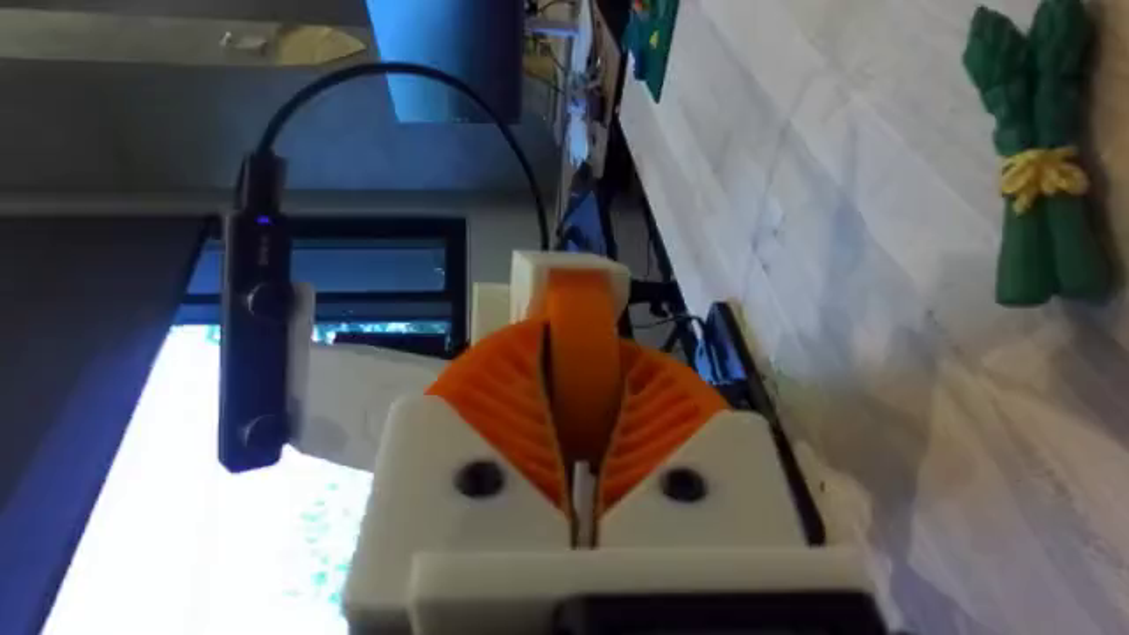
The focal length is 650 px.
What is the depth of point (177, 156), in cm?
330.8
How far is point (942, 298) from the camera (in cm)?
26.5
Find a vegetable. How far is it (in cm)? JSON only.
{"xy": [1039, 161], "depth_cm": 19.5}
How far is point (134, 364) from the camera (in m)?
2.794
